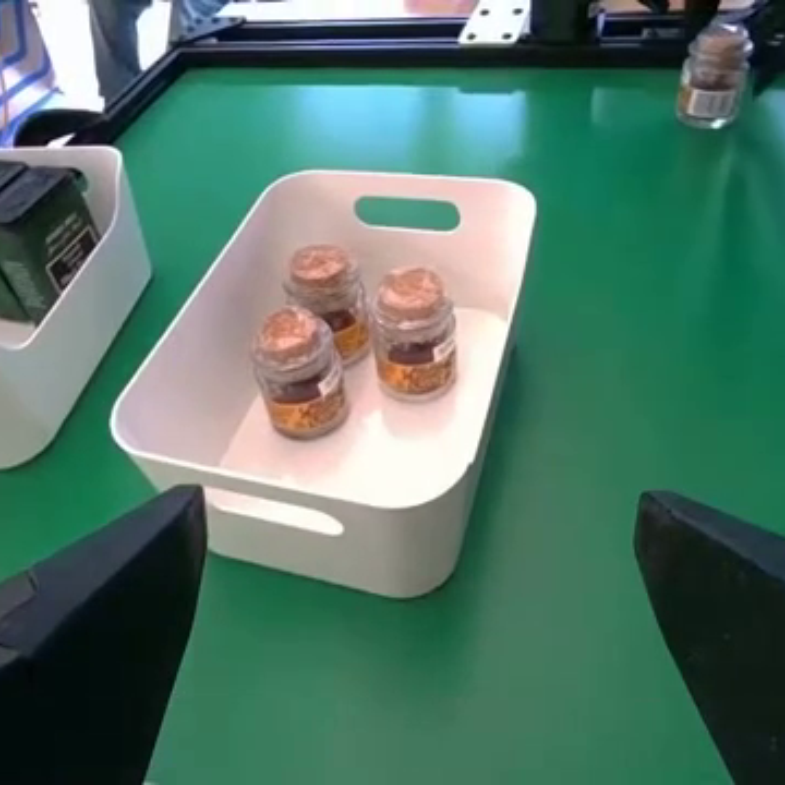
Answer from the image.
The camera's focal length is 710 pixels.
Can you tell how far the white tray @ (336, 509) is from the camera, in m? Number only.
0.241
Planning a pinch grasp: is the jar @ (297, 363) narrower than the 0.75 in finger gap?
nope
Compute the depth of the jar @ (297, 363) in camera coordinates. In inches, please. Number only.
12.6
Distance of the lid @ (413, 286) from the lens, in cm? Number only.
33.0
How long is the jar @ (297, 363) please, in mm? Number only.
63
